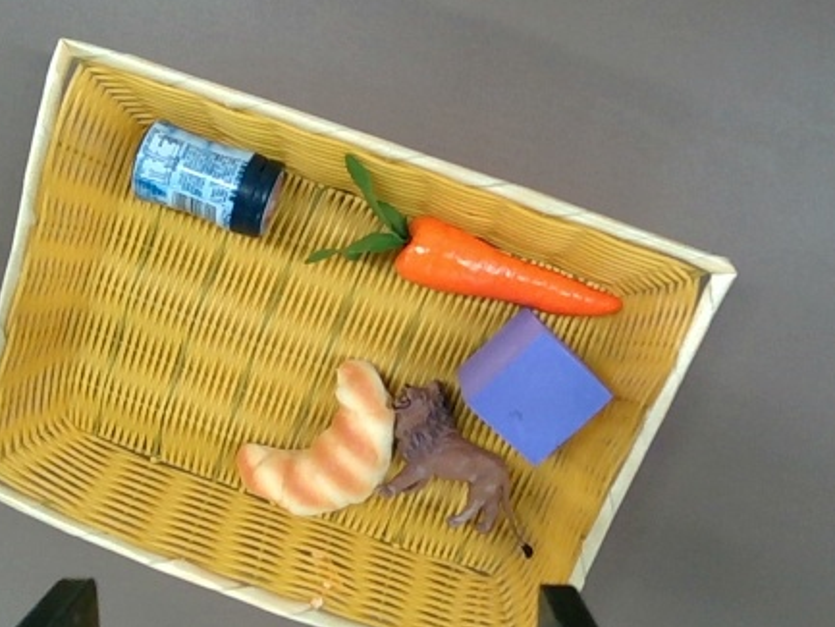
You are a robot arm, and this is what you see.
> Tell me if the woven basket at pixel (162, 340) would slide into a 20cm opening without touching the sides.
No
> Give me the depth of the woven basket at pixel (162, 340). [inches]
Approximately 19.6in
